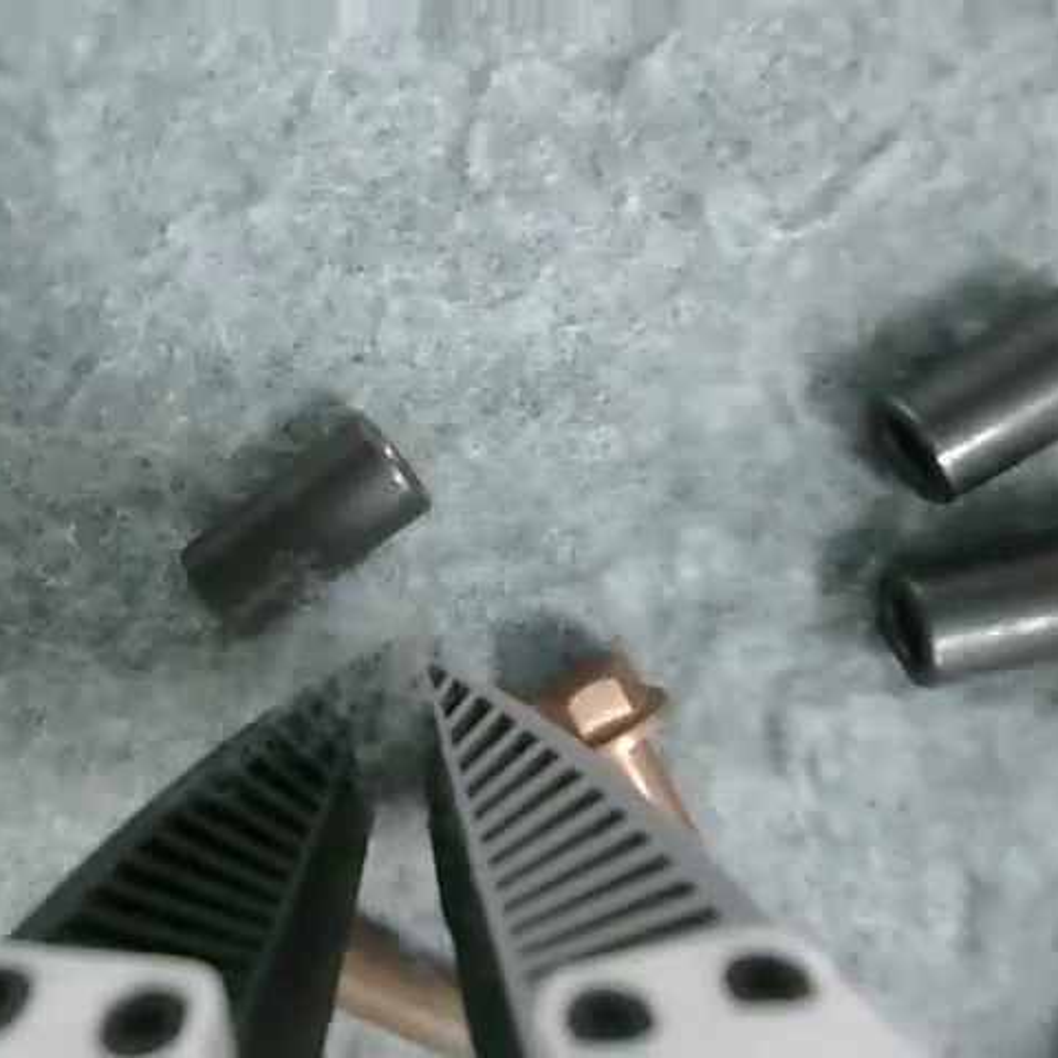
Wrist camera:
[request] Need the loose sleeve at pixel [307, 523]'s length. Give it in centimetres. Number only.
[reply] 3.5
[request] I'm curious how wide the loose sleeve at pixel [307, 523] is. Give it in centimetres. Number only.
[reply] 1.8
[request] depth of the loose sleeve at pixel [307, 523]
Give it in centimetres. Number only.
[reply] 13.9
